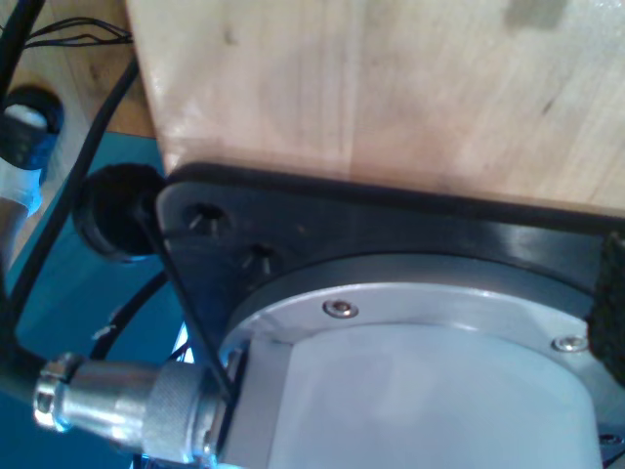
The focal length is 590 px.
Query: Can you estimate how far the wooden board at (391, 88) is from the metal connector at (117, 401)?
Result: 4.0in
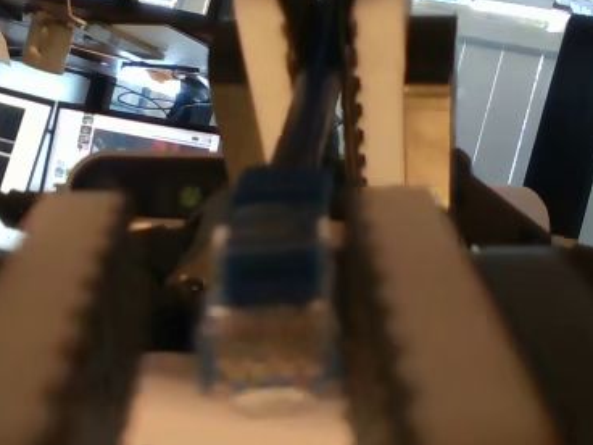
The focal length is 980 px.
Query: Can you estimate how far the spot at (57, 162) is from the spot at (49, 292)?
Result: 88.4in
